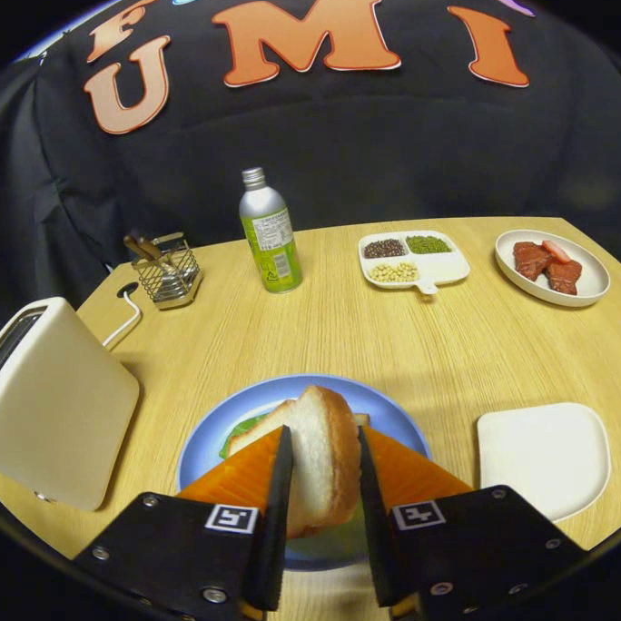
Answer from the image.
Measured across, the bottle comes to 6 cm.
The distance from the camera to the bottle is 36 cm.
